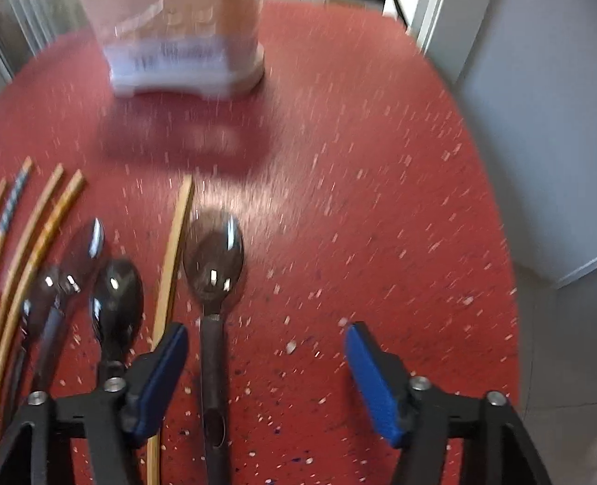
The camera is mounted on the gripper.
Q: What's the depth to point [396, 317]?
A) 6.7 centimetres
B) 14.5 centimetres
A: B
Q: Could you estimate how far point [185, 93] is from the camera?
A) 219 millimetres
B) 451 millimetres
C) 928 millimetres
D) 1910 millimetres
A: A
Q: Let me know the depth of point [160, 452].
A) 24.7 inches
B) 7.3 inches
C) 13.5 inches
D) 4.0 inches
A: D
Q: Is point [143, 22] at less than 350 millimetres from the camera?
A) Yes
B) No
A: A
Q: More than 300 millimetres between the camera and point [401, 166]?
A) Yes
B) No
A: B
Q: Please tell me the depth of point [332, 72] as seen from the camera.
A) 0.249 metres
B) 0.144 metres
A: A
